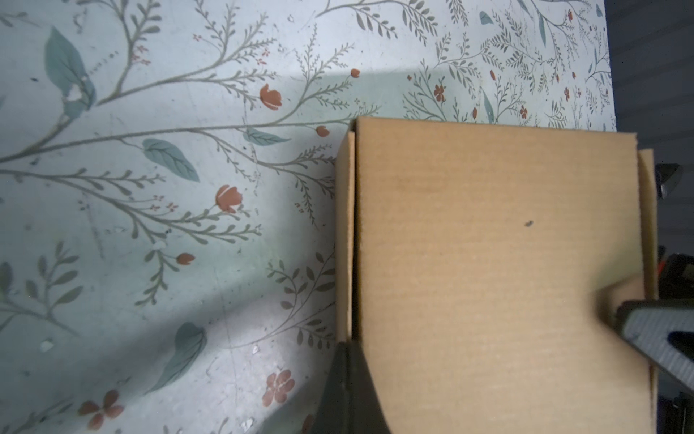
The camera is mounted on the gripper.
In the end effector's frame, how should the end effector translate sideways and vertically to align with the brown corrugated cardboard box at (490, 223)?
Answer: right: 0.061 meters, up: 0.039 meters
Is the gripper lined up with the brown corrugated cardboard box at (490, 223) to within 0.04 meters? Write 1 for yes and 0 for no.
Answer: 0
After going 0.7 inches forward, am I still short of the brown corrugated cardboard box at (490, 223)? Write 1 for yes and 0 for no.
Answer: 1
